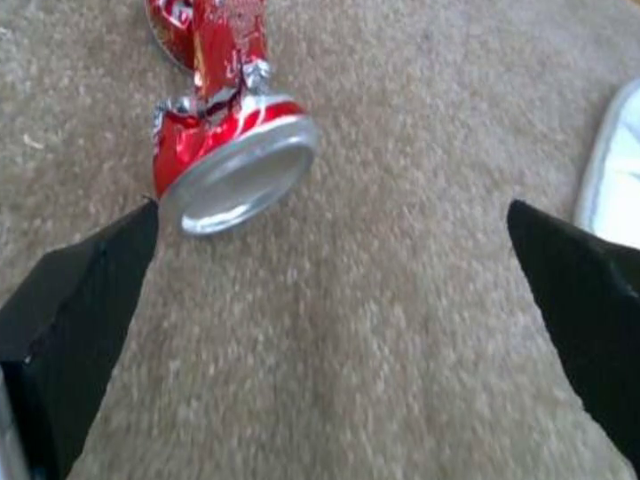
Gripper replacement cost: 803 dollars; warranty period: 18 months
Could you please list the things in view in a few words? Crushed red can, dark gripper fingers, whitish object at the right edge
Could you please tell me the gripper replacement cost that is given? 803 dollars
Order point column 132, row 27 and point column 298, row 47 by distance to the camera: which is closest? point column 132, row 27
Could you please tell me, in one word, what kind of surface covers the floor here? Carpet
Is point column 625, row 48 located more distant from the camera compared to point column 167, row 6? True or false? True
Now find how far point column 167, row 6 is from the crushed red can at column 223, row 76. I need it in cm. 5
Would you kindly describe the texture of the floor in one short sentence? The floor has a fuzzy, speckled texture in beige and brown tones.
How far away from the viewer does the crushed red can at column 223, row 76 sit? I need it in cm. 14
